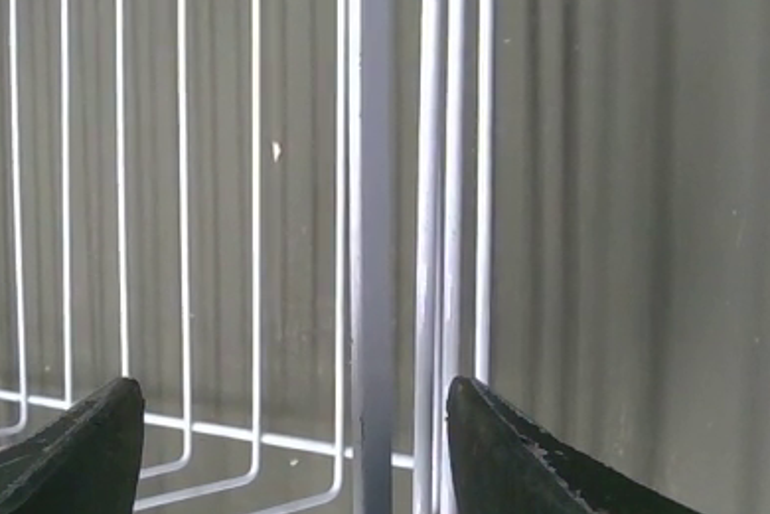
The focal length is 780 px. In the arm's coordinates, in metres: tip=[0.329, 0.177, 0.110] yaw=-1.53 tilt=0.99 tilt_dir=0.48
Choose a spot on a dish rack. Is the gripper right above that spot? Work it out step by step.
Dish rack: pixel (119, 163)
Where the gripper would land: (472, 355)
Gap right in the image ≈ -0.142 m
Gap up in the image ≈ 0.066 m
Image right, in the arm's axes = (cos(yaw), sin(yaw)) = (cos(-1.53), sin(-1.53)) = (0.041, -0.999)
Image up, in the arm's axes = (-sin(yaw), cos(yaw)) = (0.999, 0.041)
Move = gap right · image right + gap up · image up = -0.142 · (0.041, -0.999) + 0.066 · (0.999, 0.041) = (0.060, 0.145) m
Goal = tip + move = (0.329, 0.177) + (0.060, 0.145) = (0.389, 0.322) m
Distance to move = √(0.060² + 0.145²) = 0.157 m
Lined up (within 0.02 m)? 0.157 ≥ 0.02, so no
